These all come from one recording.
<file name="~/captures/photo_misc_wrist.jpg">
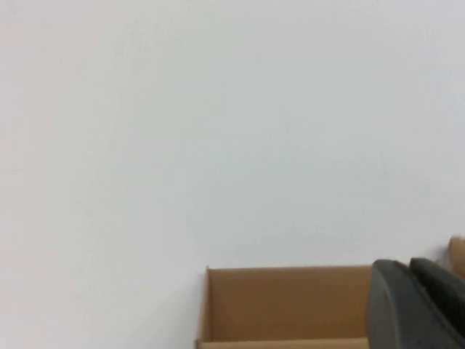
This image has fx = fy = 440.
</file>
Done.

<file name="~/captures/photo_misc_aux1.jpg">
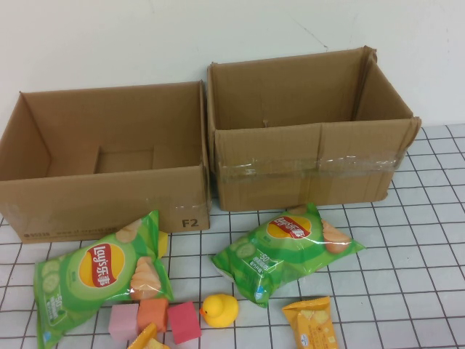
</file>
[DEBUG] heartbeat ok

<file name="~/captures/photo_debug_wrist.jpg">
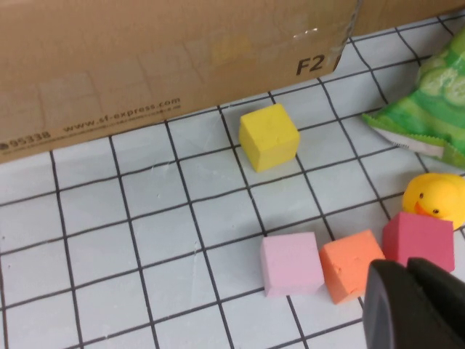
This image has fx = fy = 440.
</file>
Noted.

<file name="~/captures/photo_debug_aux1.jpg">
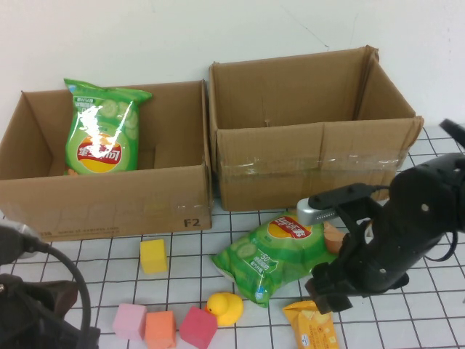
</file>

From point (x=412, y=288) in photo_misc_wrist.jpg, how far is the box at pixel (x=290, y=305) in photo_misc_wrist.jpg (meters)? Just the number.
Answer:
0.533
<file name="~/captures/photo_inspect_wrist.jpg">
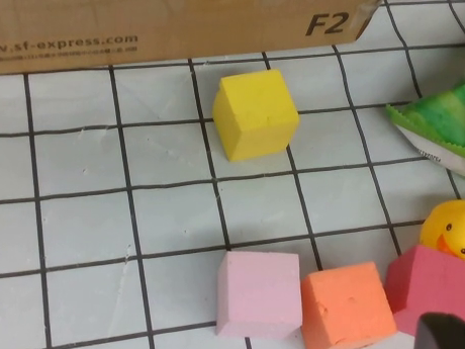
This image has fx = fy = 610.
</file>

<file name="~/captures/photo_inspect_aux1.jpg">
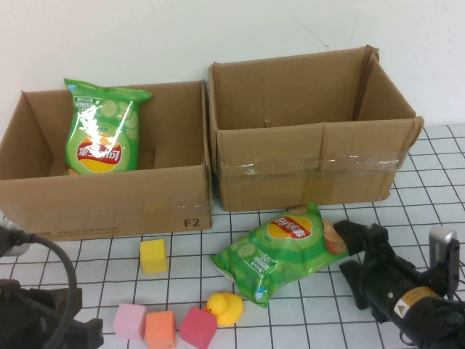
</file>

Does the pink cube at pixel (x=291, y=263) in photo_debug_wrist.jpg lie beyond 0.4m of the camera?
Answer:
No
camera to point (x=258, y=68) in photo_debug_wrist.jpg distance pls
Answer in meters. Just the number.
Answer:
0.371
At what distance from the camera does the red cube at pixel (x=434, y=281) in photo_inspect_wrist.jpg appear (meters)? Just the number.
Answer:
0.320
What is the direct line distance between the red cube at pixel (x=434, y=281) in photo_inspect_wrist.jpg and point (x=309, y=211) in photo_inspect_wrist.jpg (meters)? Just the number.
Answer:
0.082
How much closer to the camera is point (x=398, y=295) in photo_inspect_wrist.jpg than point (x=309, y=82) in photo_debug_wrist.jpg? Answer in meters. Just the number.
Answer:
0.095
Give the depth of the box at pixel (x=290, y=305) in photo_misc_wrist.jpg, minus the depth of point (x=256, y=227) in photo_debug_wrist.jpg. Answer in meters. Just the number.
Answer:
0.252
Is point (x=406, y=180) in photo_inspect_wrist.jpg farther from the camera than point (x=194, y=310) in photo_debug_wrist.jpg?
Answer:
Yes
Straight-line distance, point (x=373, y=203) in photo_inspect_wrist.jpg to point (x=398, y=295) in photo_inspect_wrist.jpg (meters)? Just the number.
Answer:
0.068
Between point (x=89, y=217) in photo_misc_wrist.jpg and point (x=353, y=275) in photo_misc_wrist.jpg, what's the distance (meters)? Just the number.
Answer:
0.366
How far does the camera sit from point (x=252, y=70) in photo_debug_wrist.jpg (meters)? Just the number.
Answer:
0.371
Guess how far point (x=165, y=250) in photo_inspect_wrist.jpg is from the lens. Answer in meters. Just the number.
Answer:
0.335
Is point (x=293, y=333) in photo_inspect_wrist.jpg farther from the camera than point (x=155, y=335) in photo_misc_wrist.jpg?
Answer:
No
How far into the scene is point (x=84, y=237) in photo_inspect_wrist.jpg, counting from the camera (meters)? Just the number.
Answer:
0.329
